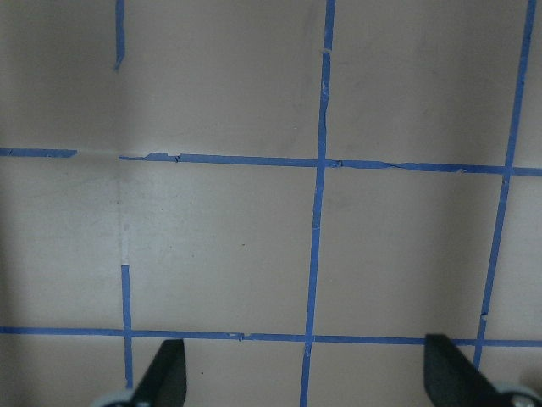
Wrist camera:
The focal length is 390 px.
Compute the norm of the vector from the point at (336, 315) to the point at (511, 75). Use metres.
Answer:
0.374 metres.
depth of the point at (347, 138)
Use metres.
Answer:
0.486 metres.
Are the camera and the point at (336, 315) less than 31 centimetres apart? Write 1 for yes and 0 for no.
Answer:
0
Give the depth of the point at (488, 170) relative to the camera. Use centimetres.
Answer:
49.8 centimetres.
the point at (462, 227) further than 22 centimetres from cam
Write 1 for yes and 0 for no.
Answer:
1
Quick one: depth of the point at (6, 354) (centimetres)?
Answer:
53.4 centimetres.
